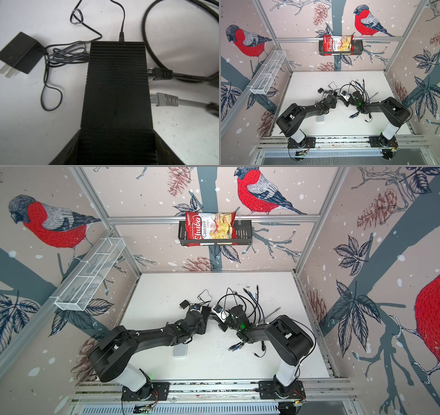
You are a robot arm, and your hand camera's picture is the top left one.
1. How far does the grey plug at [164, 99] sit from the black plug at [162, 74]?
2.8 centimetres
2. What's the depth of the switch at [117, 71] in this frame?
10.0 centimetres
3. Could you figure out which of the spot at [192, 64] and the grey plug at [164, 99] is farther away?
The spot at [192, 64]
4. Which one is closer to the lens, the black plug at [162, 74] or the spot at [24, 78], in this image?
The black plug at [162, 74]
